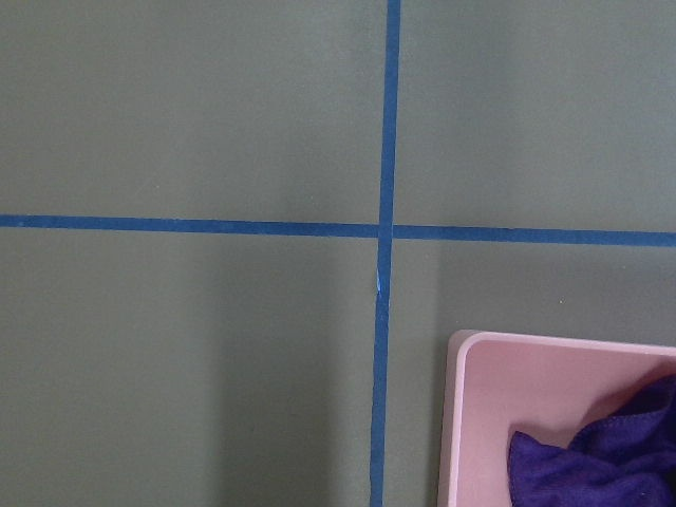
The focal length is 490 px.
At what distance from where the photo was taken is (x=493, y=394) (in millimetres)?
351

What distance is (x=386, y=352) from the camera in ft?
1.19

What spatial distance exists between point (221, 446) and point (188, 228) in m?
0.17

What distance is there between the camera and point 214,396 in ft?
1.22

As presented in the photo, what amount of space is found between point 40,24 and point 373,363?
38.3 cm

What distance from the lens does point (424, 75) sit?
36.9 centimetres

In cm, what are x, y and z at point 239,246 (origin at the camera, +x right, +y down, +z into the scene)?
(-7.7, -0.4, 37.6)

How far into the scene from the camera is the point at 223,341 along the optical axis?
1.225 feet

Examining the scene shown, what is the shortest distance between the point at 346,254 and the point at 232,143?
124 millimetres

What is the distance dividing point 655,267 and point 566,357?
91mm

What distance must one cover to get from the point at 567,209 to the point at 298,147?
8.06 inches

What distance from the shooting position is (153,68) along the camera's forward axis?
387mm

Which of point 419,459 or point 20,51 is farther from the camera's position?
point 20,51

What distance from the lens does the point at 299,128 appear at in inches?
14.77

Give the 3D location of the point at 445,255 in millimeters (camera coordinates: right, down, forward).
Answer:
(78, 2, 362)

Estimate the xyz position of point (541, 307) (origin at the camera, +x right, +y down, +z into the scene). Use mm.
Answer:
(147, 41, 354)

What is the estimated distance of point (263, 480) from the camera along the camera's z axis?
0.37 m

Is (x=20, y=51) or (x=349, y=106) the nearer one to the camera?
(x=349, y=106)

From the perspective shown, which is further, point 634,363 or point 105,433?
point 105,433

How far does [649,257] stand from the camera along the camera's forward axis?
34.9cm

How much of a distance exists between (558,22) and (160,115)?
0.31m
